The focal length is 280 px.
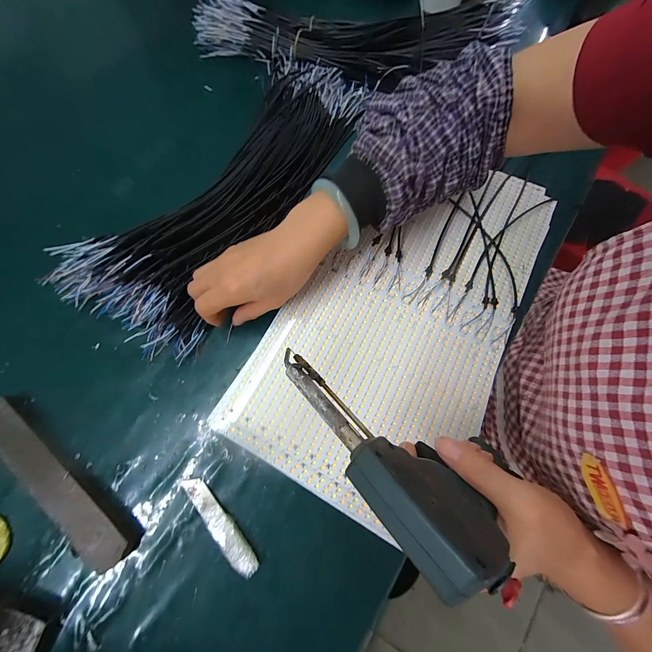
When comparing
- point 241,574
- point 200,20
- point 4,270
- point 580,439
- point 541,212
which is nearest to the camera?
point 580,439

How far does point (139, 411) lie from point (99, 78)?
2.525 feet

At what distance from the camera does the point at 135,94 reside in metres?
0.637

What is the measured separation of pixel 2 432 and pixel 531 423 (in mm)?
511

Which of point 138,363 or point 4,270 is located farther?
point 4,270

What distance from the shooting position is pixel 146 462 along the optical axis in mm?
289

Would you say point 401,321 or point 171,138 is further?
point 171,138

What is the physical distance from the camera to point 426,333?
1.007 feet

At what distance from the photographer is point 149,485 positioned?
0.283 meters

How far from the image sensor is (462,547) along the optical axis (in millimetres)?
135

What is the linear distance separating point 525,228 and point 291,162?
0.310 meters

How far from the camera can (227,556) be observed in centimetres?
26.2

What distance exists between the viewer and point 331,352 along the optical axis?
296 millimetres

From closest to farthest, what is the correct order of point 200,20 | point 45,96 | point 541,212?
1. point 541,212
2. point 200,20
3. point 45,96

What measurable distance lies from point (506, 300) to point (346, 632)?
477mm

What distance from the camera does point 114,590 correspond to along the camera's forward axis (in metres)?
0.258

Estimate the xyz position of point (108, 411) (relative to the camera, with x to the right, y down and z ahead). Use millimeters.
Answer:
(-235, 92, 300)

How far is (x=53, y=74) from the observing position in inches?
22.91

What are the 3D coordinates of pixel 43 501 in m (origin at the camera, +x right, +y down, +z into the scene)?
(-0.271, 0.168, 0.266)

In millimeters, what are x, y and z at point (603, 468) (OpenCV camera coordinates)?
(173, 89, 173)

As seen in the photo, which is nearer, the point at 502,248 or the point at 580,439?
the point at 580,439

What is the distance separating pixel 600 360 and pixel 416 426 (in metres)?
0.154

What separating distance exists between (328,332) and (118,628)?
331 mm
